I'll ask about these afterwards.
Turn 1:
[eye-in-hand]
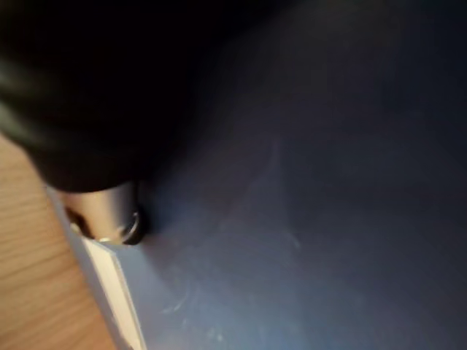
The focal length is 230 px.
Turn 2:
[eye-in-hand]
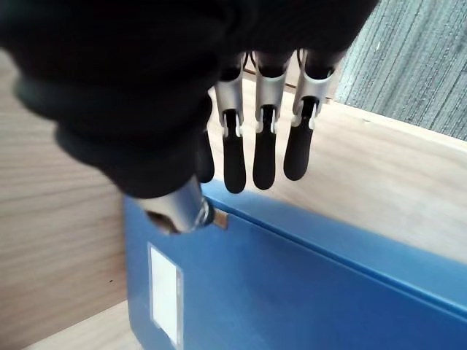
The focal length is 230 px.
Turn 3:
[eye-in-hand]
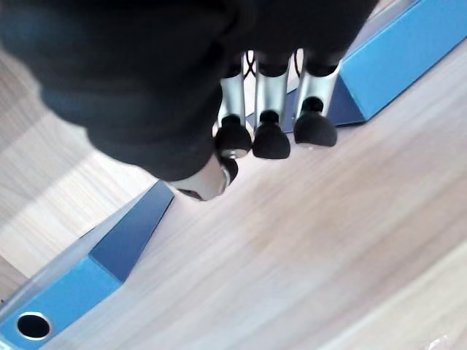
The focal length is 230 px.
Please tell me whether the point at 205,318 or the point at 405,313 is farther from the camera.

The point at 205,318

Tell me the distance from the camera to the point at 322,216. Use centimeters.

13 cm

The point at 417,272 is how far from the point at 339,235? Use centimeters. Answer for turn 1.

2 cm

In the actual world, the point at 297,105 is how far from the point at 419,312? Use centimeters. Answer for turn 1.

6 cm

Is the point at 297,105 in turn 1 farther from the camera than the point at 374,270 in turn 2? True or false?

False

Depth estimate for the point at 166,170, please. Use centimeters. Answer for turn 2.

7 cm

